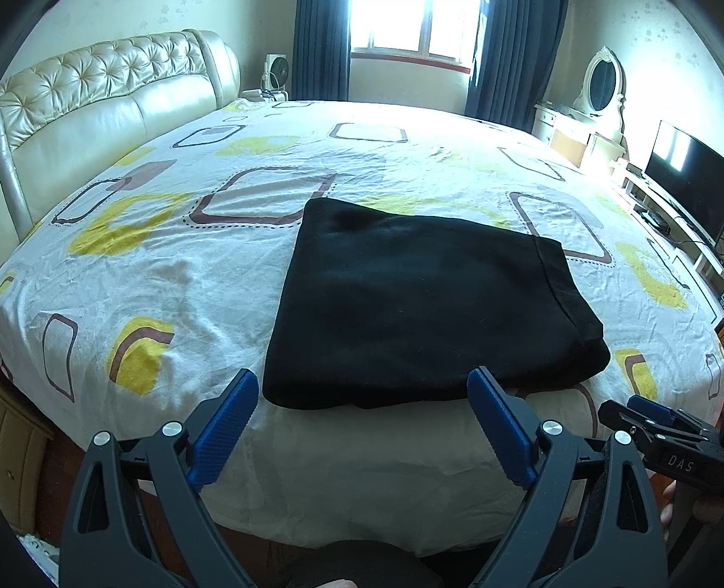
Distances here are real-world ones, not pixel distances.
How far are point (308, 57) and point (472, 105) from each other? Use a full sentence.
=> Between point (308, 57) and point (472, 105), the distance is 1816 millimeters.
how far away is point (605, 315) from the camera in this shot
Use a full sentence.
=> Relative to the camera, point (605, 315) sits at a depth of 279 millimeters.
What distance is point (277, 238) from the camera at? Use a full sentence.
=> The photo places point (277, 238) at a depth of 336 millimeters.
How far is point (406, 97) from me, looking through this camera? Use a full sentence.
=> The distance from the camera to point (406, 97) is 2512 millimeters.
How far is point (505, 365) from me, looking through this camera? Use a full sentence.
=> The camera sees point (505, 365) at a depth of 172 millimeters.
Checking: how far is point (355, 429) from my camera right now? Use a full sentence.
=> The distance from the camera to point (355, 429) is 182 millimeters.
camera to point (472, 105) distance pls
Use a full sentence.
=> The camera sees point (472, 105) at a depth of 2409 millimeters.
